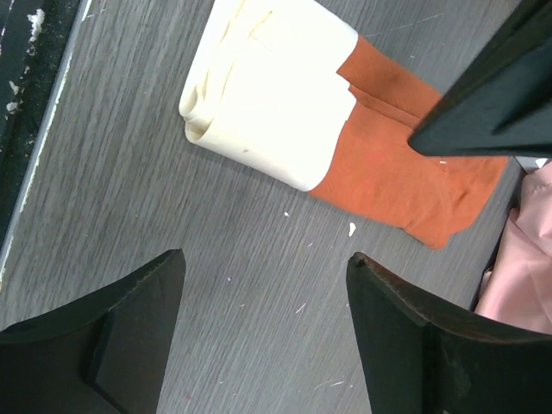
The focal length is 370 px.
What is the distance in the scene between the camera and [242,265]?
0.212m

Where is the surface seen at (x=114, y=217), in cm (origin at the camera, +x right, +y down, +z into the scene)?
(-7.0, 0.5, 16.0)

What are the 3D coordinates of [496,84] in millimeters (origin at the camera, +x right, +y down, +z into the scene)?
(80, -45, 137)

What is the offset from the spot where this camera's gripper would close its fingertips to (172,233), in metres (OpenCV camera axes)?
(-0.044, -0.007, 0.029)

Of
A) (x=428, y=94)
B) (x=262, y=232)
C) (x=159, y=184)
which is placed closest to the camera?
(x=159, y=184)

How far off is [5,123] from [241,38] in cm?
9.4

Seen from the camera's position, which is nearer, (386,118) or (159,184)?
(159,184)

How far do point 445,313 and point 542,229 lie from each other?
374 millimetres

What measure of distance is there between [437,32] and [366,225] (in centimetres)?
13.4

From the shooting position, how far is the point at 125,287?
0.099 m

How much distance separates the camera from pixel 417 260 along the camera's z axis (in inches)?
13.06

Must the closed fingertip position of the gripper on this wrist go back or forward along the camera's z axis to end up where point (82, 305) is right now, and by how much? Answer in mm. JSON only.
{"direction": "back", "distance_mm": 63}

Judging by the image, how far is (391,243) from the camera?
11.66 inches

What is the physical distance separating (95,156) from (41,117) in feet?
0.075

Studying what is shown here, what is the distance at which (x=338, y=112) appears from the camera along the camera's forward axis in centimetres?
20.1

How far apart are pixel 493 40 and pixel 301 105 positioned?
84mm

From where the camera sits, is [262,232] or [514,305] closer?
[262,232]

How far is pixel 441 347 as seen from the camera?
2.66 inches

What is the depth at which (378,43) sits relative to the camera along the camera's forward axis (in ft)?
0.702

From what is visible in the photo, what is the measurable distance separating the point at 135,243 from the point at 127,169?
0.035 m

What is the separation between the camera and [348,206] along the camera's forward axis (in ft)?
0.749

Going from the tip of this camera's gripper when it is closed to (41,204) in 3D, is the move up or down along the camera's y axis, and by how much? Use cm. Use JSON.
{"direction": "up", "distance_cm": 2.1}

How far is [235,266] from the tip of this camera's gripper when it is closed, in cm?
6.4

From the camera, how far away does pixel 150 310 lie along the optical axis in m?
0.108

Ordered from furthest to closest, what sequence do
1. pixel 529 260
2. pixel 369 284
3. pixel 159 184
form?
pixel 529 260 → pixel 159 184 → pixel 369 284

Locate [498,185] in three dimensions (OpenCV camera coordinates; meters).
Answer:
(0.223, -0.022, 0.375)

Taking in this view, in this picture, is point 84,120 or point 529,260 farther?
point 529,260
